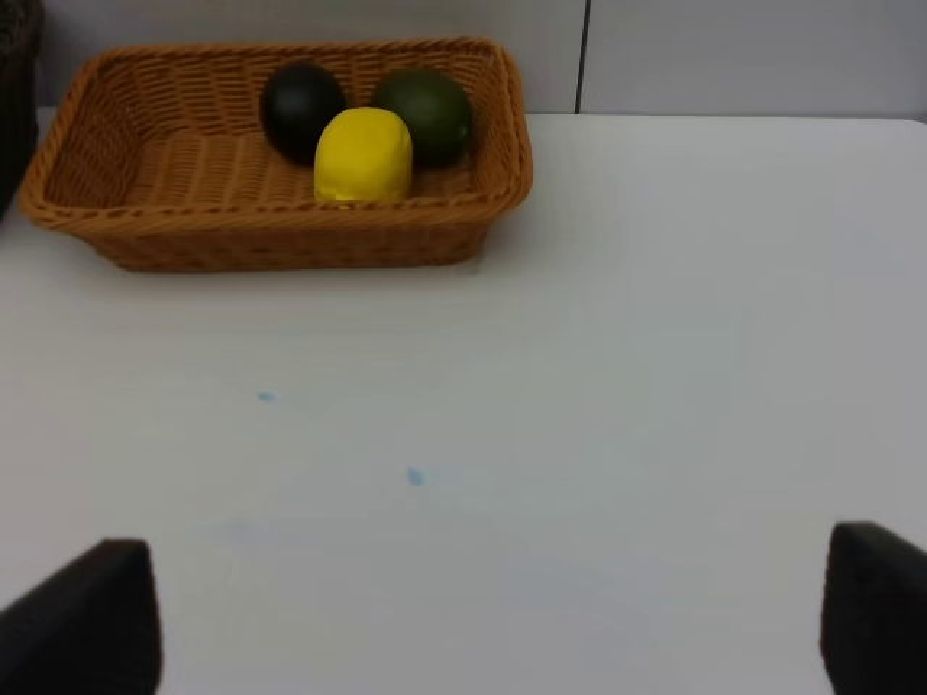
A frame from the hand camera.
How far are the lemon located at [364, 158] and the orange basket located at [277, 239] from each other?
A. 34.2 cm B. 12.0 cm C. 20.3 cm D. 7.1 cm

D. 7.1 cm

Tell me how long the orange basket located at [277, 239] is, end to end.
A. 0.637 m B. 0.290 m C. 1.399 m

B. 0.290 m

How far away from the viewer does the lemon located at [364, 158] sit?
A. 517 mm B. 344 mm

A. 517 mm

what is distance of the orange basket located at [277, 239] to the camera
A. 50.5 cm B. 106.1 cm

A. 50.5 cm

